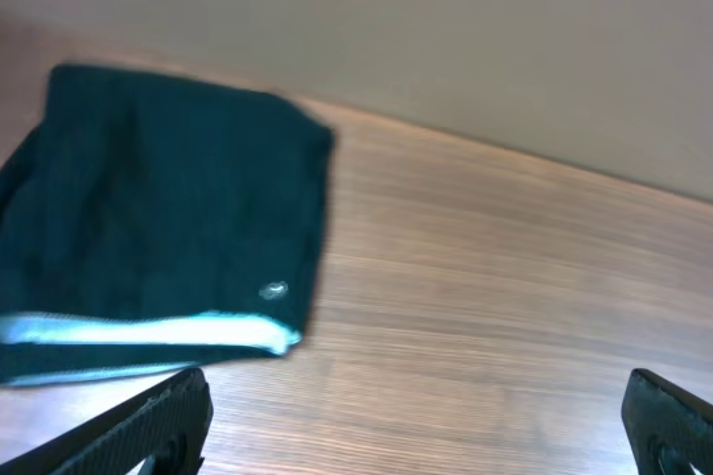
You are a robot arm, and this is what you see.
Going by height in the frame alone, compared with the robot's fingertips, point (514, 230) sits higher.
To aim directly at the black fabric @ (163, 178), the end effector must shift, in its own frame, down.
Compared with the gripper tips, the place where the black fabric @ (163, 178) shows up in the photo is higher.
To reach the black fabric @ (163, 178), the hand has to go left.
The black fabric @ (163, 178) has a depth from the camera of 14.3 inches.
